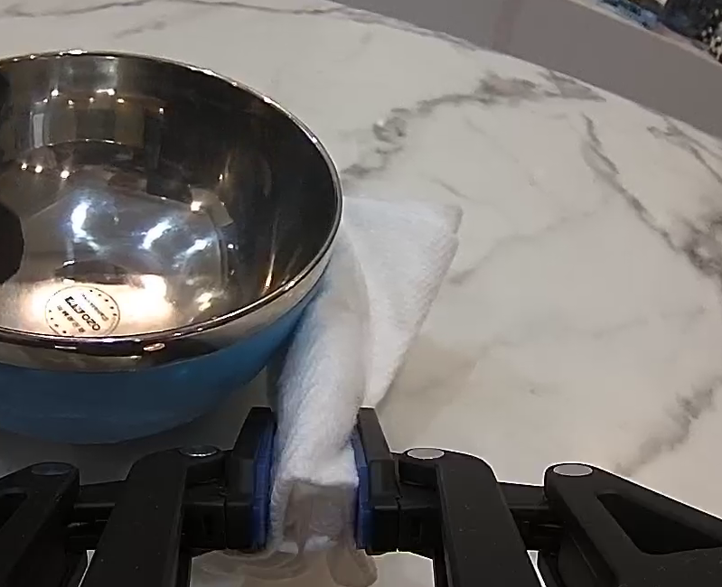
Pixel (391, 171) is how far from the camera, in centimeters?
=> about 33.2 cm
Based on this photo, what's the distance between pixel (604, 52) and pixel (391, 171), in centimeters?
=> about 122.9 cm
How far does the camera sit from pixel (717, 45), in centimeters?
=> about 136.5 cm
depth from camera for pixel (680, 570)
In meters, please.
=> about 0.064 m
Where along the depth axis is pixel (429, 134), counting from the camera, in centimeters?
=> about 37.7 cm
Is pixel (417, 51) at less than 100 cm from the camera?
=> yes
